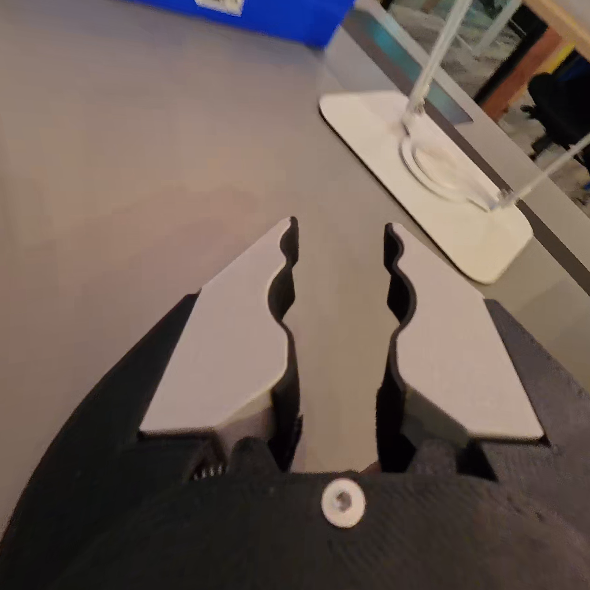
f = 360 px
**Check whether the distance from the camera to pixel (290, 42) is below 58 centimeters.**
Yes

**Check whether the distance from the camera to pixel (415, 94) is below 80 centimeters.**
Yes

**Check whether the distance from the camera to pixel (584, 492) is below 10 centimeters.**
Yes

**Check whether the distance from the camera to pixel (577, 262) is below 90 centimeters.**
Yes

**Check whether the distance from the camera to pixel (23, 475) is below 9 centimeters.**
No

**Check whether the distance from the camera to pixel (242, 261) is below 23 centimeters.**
Yes

